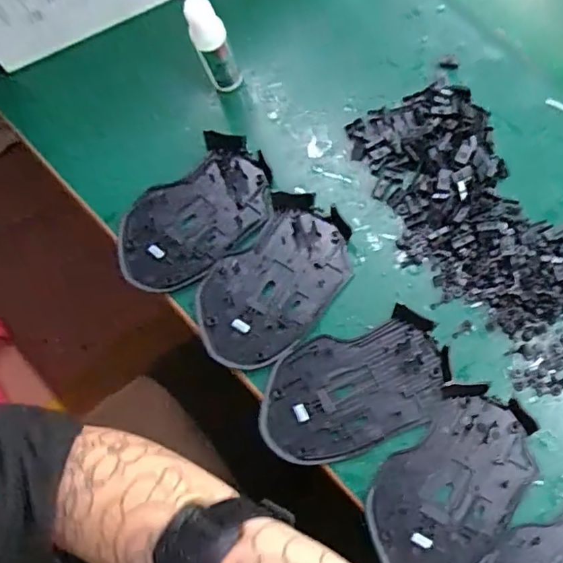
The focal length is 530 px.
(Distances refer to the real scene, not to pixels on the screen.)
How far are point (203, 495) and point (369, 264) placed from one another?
17.1cm

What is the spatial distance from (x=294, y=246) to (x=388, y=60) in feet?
0.535

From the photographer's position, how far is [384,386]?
12.03 inches

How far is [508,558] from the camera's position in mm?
250

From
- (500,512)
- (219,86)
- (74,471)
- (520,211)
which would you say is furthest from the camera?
(219,86)

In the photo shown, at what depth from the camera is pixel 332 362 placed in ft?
1.050

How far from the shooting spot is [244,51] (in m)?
0.439

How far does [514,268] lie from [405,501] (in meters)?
0.154

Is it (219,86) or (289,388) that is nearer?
(289,388)

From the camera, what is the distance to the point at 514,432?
27.6 cm

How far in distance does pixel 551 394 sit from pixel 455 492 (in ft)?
0.267

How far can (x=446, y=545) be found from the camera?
260 millimetres

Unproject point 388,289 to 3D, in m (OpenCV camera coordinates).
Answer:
(0.070, 0.006, 0.334)

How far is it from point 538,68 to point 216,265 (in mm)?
266

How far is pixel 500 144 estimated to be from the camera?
0.353m

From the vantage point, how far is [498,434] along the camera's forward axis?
0.912 feet

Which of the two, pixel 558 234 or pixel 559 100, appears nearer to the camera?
pixel 558 234

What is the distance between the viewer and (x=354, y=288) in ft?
1.112

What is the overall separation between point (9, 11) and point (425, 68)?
0.923ft

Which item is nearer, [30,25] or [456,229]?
[456,229]

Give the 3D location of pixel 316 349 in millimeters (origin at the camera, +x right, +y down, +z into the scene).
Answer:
(24, 44, 325)

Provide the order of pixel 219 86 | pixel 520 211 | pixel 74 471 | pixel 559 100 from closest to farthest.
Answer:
pixel 74 471 < pixel 520 211 < pixel 559 100 < pixel 219 86

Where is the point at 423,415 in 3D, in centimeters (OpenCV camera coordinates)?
(8.4, 7.9, 29.4)
